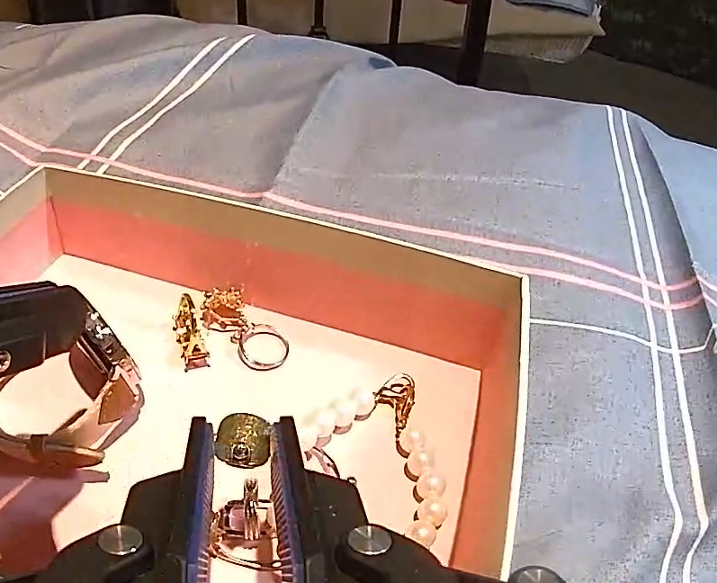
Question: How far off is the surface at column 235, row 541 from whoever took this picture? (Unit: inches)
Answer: approximately 5.9 inches

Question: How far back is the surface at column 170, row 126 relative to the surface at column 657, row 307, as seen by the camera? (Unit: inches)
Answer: approximately 2.3 inches

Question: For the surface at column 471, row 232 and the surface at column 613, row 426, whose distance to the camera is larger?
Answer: the surface at column 471, row 232

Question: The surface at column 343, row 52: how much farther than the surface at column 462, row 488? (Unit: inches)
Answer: approximately 9.2 inches

